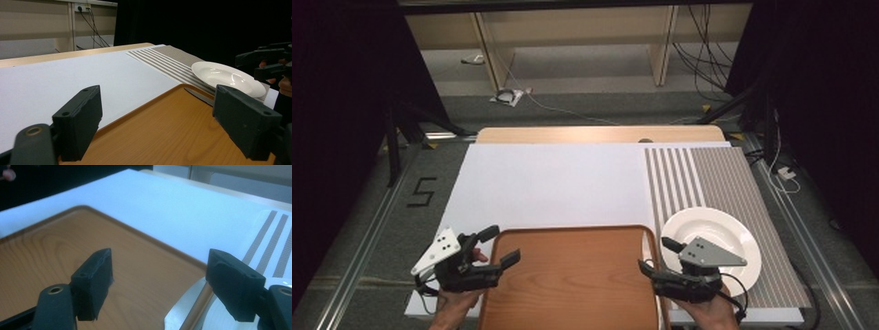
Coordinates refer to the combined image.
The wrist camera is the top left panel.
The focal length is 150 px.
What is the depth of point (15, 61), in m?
0.383
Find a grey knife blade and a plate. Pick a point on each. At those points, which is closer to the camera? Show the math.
Grey knife blade: at (200, 96), depth ≈ 38.3 cm
Plate: at (228, 77), depth ≈ 49.0 cm
Compare the depths: 38.3 < 49.0
Closer: grey knife blade
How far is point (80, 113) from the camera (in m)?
0.070
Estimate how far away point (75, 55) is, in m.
0.477
